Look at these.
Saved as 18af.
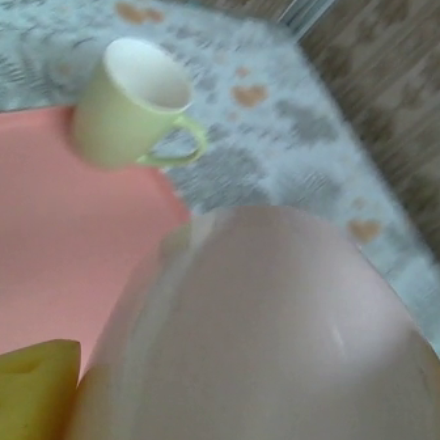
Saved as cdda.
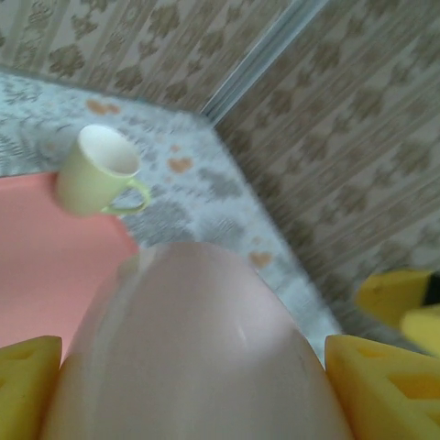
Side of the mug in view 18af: left.
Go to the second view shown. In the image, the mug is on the left.
